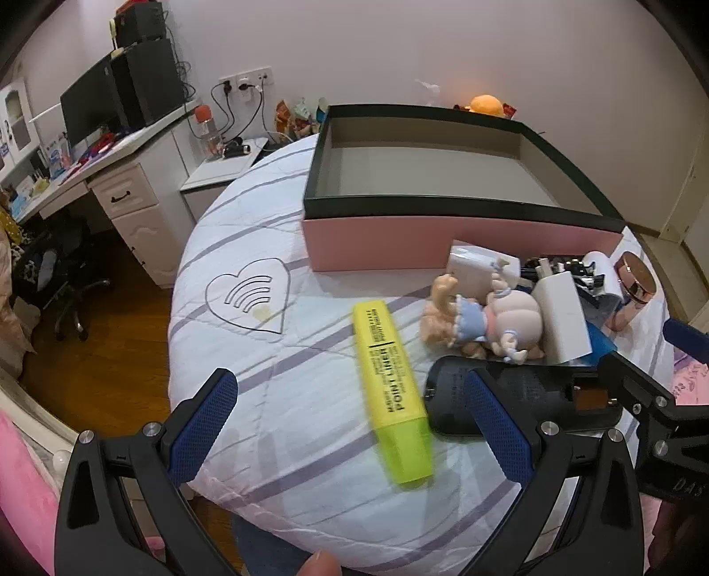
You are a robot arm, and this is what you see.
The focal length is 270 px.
**please estimate depth for the surface at 439,344
A) 5.4 centimeters
B) 15.4 centimeters
C) 7.6 centimeters
D) 10.8 centimeters**
B

**Estimate how far from the lens the surface at 368,151 is.
A) 17.9 centimeters
B) 10.3 centimeters
C) 54.4 centimeters
D) 31.2 centimeters**
D

**I want to know how far the surface at 304,384 is from the camera.
A) 14.2 centimeters
B) 24.4 centimeters**
A

**closer to camera: the surface at 181,318 or the surface at 394,418?
A) the surface at 181,318
B) the surface at 394,418**
B

**The surface at 162,309 is how far from the camera?
A) 50.0 centimeters
B) 237.5 centimeters
C) 109.0 centimeters
D) 517.4 centimeters**
C

**Tell me the distance from the camera to the surface at 329,483.
A) 20.3 centimeters
B) 10.9 centimeters
C) 5.8 centimeters**
B

**Report the point-to-point distance between the surface at 162,309 and the surface at 329,483.
A) 441.5 centimeters
B) 72.1 centimeters
C) 131.9 centimeters
D) 241.3 centimeters**
C

